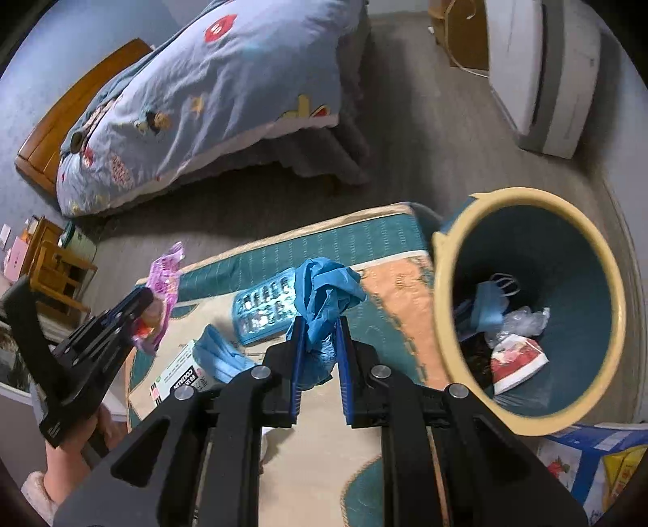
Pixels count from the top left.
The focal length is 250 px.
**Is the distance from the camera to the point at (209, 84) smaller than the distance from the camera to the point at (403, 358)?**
Nope.

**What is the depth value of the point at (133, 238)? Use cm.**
94.2

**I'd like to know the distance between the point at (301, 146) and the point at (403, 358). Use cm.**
41.8

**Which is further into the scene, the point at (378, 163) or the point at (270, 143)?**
point at (378, 163)

